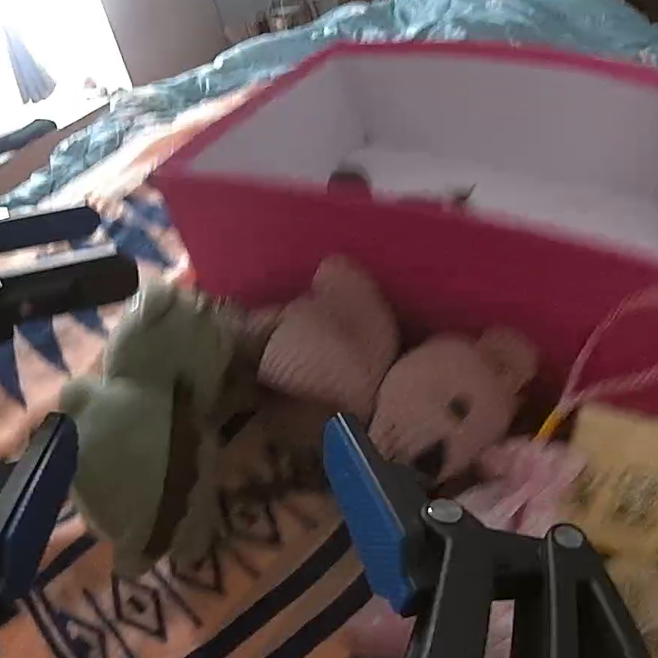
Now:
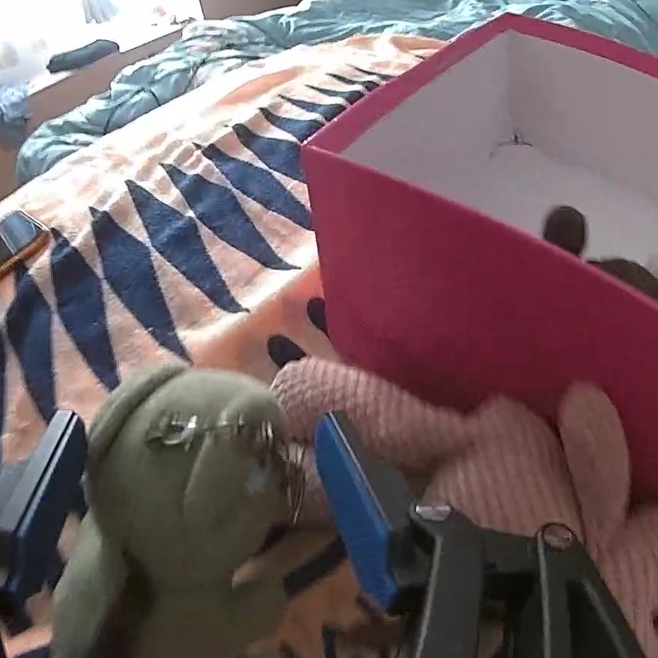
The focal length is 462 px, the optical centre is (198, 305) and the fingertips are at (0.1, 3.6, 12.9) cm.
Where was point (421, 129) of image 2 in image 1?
[263, 146]
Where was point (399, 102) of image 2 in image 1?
[232, 127]
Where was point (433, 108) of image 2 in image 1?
[272, 128]
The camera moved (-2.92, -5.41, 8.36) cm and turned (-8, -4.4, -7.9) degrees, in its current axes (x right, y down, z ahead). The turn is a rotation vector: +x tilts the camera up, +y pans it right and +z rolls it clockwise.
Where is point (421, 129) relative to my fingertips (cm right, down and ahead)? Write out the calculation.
Match in image 1: (263, 146)
Lens distortion: too large to triangulate
Depth ≈ 18.6 cm
Right of the camera ≈ 10.4 cm
Down from the camera ≈ -8.2 cm
From the fingertips = (right, down, depth) - fingertips = (10.4, -8.2, 18.6) - (0.1, 3.6, 12.9) = (10.3, -11.8, 5.7) cm
Between the fingers? no
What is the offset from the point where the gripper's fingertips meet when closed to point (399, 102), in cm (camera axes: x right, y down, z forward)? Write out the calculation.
Match in image 1: (232, 127)
Lens distortion: too large to triangulate
Depth ≈ 16.8 cm
Right of the camera ≈ 8.5 cm
Down from the camera ≈ -8.6 cm
From the fingertips = (right, down, depth) - fingertips = (8.5, -8.6, 16.8) - (0.1, 3.6, 12.9) = (8.4, -12.2, 3.9) cm
Between the fingers? no
